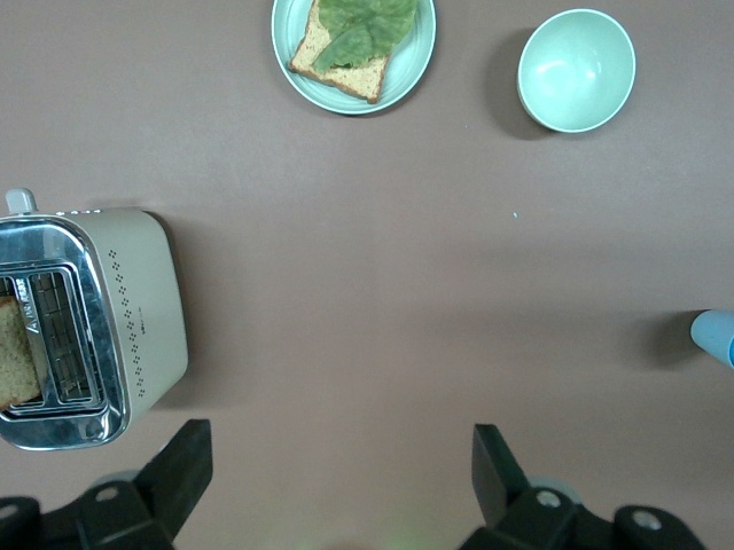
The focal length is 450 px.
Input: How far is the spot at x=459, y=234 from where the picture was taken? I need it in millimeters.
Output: Close to 601 mm.
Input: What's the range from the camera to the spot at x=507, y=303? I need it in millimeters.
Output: It's about 618 mm away.
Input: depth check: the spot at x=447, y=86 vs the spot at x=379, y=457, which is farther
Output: The spot at x=379, y=457, I'd say.
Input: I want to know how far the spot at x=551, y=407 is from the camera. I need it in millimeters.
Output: 646 mm.
